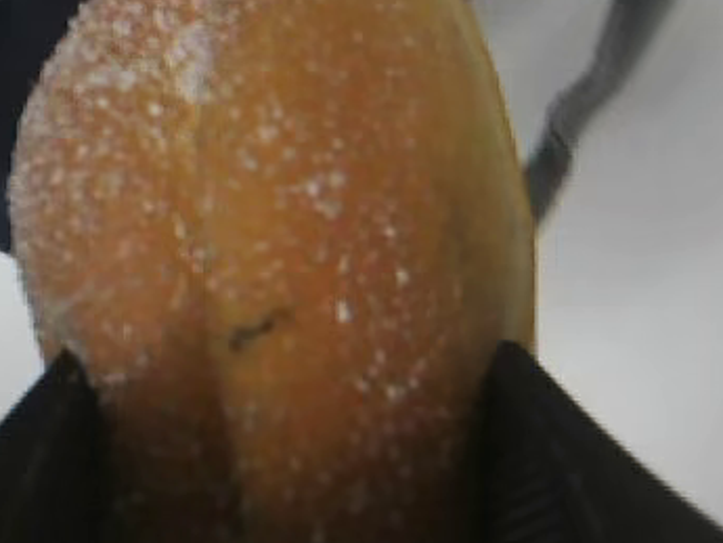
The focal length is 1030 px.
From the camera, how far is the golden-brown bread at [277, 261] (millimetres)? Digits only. 96
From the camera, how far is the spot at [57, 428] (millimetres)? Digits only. 95
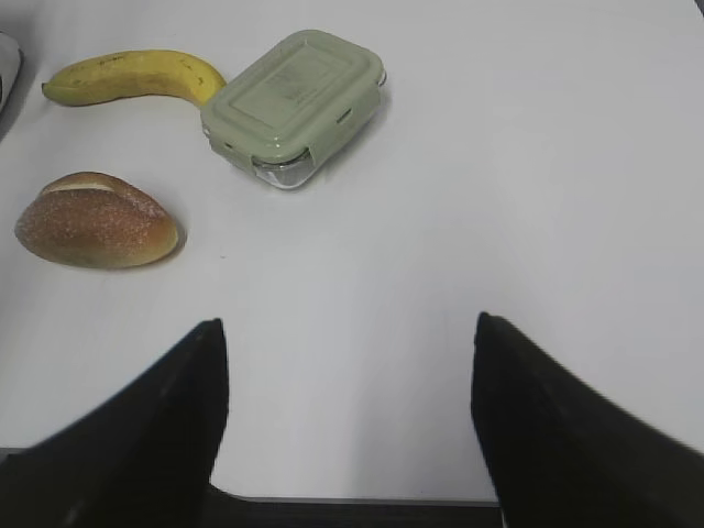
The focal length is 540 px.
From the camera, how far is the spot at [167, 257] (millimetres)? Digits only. 412
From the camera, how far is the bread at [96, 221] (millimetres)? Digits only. 367
